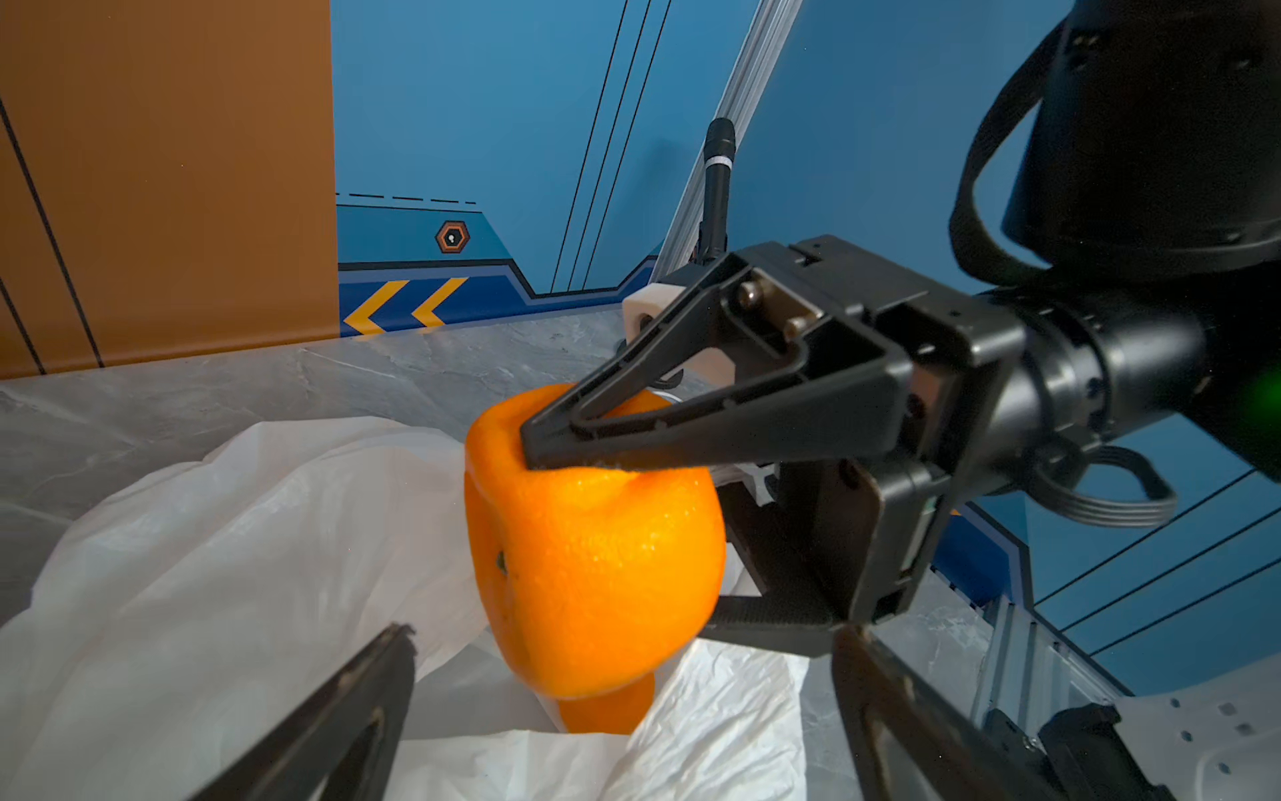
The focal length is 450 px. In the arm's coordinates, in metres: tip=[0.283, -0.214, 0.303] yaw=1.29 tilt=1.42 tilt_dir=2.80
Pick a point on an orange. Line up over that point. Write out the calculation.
Orange: at (598, 549)
Going straight down, the gripper lands at: (616, 658)
Error right in the picture ≈ -0.010 m
Error up in the picture ≈ 0.013 m
Picture right, in the arm's axes = (cos(yaw), sin(yaw)) = (cos(1.29), sin(1.29)) = (0.277, 0.961)
Picture up, in the arm's axes = (-sin(yaw), cos(yaw)) = (-0.961, 0.277)
Move = error right × picture right + error up × picture up = -0.010 × (0.277, 0.961) + 0.013 × (-0.961, 0.277) = (-0.015, -0.006) m
Target = tip + move = (0.283, -0.214) + (-0.015, -0.006) = (0.268, -0.220) m
Distance to move = √((-0.015)² + (-0.006)²) = 0.016 m
Lined up before moving (within 0.02 m)? 0.016 < 0.02, so yes
